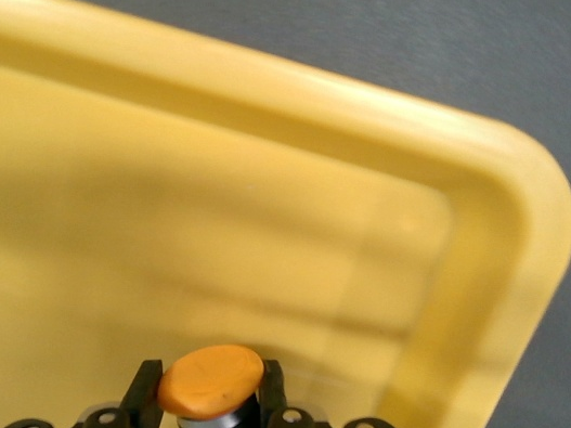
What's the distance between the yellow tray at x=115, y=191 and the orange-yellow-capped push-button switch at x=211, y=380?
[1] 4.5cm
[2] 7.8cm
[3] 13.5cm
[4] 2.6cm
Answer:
[2]
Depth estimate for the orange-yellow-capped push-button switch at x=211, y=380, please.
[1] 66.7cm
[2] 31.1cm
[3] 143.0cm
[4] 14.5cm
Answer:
[4]
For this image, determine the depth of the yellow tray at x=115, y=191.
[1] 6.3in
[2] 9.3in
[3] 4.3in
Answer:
[1]
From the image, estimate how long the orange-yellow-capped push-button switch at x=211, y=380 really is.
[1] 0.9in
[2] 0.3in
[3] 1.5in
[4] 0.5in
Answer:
[3]
